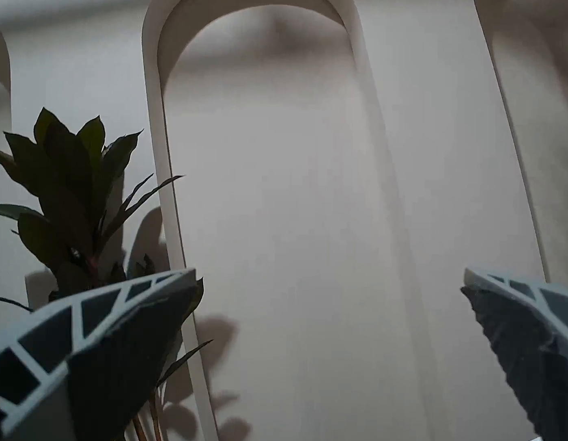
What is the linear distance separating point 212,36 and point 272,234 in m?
0.831

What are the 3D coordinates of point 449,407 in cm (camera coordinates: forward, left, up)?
(135.1, -56.8, -66.9)

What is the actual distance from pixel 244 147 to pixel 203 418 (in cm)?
96.7

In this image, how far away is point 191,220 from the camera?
153.2 centimetres

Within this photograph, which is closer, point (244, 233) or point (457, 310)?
point (457, 310)

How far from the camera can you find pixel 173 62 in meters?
1.537

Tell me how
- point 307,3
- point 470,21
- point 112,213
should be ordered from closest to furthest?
point 112,213
point 470,21
point 307,3

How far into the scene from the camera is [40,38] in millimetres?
1338

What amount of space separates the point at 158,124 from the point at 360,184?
794 mm

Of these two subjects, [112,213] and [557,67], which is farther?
[557,67]

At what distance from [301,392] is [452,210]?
881mm

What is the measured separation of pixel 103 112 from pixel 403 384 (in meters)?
1.486

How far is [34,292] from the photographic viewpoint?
131.7cm

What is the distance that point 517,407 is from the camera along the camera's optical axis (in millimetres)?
1357

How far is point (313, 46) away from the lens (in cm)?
154.6

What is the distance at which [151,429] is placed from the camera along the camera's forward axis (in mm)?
1279

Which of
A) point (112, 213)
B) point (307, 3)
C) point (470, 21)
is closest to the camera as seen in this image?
point (112, 213)

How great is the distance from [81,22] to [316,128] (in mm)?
951

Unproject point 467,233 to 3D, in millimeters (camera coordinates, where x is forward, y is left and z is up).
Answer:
(1360, -656, -58)

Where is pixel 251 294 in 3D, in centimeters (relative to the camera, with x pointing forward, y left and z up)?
(153.4, 12.4, -28.1)

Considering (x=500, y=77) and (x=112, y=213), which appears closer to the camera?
(x=112, y=213)

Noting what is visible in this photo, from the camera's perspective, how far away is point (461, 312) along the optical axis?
1356mm

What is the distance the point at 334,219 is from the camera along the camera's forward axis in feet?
5.051
